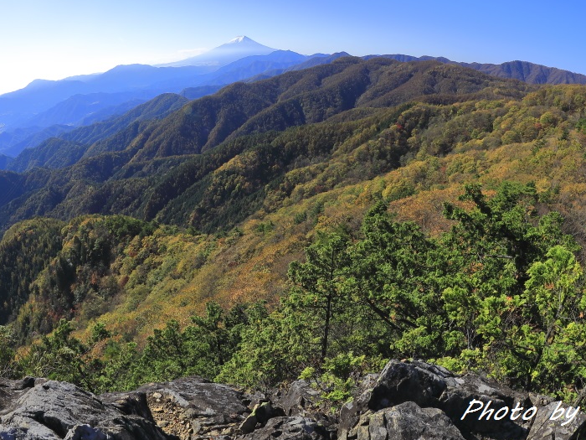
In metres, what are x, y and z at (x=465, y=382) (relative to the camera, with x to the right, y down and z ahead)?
(4.06, 3.82, 9.95)

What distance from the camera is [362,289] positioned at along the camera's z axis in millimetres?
15039

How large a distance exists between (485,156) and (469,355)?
4225cm

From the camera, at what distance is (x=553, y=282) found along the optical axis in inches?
426

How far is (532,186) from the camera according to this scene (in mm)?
17376

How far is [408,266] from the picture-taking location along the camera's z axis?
15040 millimetres

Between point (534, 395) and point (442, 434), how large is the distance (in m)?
3.46

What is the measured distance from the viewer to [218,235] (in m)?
66.9

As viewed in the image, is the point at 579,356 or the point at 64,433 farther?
the point at 579,356

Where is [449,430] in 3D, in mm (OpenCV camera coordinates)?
(3079, 4128, 8310)

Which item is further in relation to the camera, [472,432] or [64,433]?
[472,432]

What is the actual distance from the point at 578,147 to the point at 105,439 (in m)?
43.3

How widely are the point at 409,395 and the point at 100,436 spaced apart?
6.39 metres

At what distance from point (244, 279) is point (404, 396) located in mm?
30407

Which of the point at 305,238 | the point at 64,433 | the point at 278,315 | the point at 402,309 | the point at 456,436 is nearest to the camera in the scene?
the point at 64,433

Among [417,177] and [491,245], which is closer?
[491,245]

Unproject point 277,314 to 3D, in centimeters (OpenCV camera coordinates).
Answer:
(-73, 440, 1952)

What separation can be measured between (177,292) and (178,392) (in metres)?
38.4

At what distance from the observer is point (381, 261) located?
15.3 meters

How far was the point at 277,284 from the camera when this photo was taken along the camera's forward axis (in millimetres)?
32636

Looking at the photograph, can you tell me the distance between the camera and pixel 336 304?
1576 centimetres

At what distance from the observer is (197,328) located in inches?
928

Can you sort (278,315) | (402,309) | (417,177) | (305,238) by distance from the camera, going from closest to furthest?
(402,309)
(278,315)
(305,238)
(417,177)
